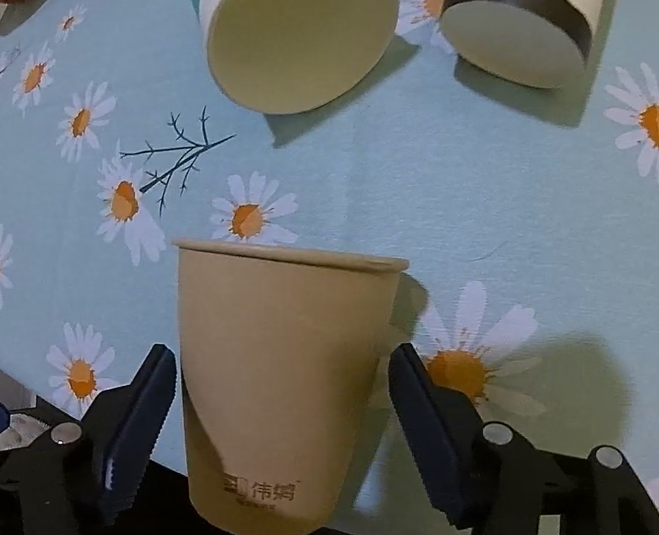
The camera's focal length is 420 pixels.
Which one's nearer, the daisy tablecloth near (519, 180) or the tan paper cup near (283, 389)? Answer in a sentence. Checking the daisy tablecloth near (519, 180) against the tan paper cup near (283, 389), the one with less depth is the tan paper cup.
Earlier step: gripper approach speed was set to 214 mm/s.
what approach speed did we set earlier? 214 mm/s
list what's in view Three paper cups, a light blue floral tablecloth and two black gripper fingers.
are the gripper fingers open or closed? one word Open
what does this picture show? A gripper's two black fingers are on either side of a brown paper cup on a blue flowered cloth, with two more cups at the top of the frame.
